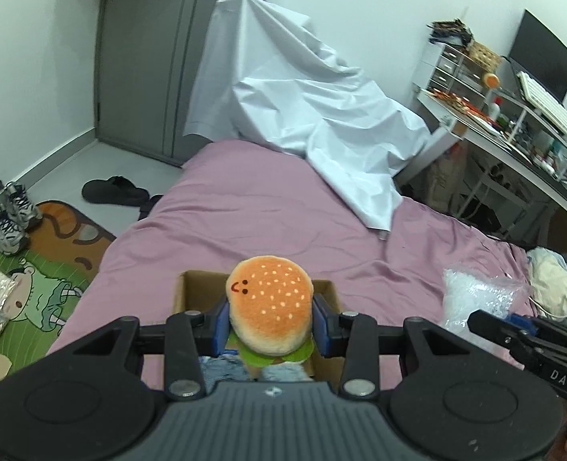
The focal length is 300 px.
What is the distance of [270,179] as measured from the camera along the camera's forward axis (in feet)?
1.901

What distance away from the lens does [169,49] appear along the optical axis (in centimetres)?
101.7

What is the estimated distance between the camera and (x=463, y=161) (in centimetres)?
91.2

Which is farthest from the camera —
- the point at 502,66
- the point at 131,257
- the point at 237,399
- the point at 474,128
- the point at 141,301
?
the point at 502,66

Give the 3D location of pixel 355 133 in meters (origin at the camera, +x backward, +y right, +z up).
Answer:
(-0.735, 0.190, 0.251)

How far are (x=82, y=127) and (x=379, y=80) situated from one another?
55.20 inches

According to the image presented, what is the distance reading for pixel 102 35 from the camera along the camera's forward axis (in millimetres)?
991

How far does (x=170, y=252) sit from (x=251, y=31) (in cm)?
56.8

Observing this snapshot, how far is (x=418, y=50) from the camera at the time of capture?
84.5 centimetres

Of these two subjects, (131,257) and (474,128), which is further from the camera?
(474,128)

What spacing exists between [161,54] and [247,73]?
705 millimetres

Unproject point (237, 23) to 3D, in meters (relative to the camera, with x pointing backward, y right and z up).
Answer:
(-0.581, -0.104, 0.493)

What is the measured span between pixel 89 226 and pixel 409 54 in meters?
1.322

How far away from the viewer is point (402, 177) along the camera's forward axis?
871 mm

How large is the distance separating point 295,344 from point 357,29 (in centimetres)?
108.3

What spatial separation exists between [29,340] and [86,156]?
97.8 centimetres

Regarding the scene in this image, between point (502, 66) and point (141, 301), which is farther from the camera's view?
point (502, 66)

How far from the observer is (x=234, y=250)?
1.359 feet

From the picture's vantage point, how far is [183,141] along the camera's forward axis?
50.31 inches

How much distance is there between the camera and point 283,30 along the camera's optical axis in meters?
0.655

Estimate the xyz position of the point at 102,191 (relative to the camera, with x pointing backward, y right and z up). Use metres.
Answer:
(-1.008, -0.706, 0.152)

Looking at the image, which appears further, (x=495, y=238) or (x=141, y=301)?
(x=495, y=238)

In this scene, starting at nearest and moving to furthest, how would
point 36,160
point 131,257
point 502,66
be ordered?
point 131,257 < point 502,66 < point 36,160
